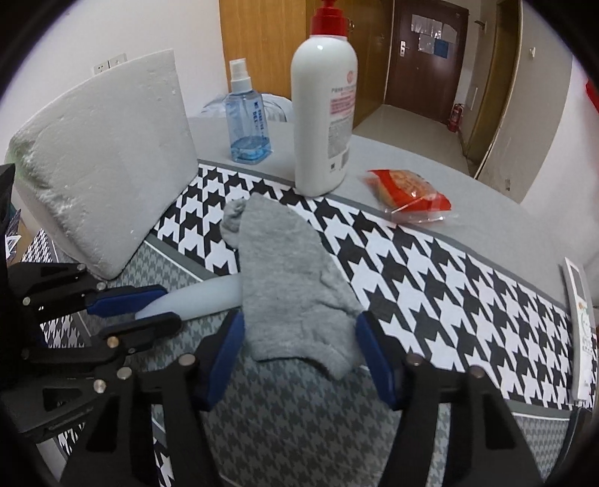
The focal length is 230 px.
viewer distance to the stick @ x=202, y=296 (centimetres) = 14
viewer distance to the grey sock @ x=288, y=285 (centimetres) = 14
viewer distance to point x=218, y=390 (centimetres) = 7
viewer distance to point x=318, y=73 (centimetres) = 12
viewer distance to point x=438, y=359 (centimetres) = 12
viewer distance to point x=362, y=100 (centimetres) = 194
